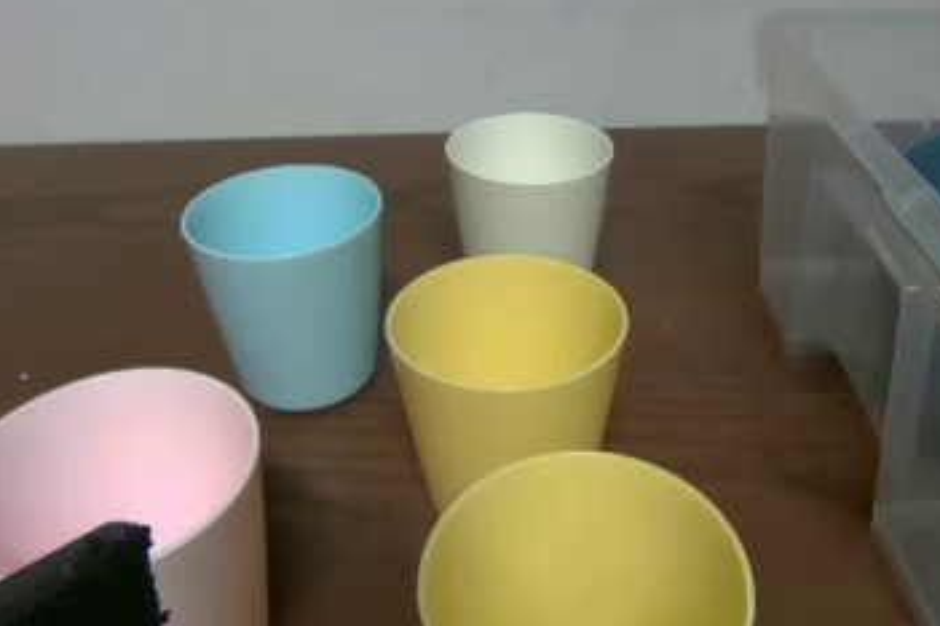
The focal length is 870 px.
Input: If I crop the image to keep only what lies left of the gripper, will the light blue cup at x=285, y=226 still be in the crop?
Output: Yes.
Input: Trimming a strip off just one side edge, which side, left or right, would you crop to cut out the yellow cup at x=504, y=325 but keep the light blue cup at x=285, y=226?
Output: Right.
Input: Turn the photo upside down with a half-turn. Is the pink cup at x=129, y=445 then to the right or left of the yellow cup at x=504, y=325?
Output: Right.
